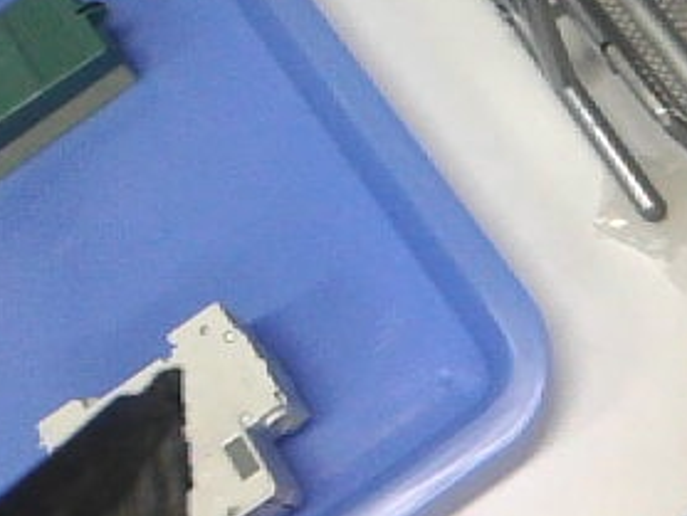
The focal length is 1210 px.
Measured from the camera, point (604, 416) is 41 cm away.
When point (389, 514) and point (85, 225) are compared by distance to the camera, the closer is point (389, 514).
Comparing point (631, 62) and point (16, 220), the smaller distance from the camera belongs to point (631, 62).
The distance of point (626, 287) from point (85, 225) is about 20 cm.
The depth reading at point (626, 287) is 42 cm.
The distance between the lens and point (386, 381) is 43 cm.
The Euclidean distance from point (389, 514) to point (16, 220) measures 19 cm.
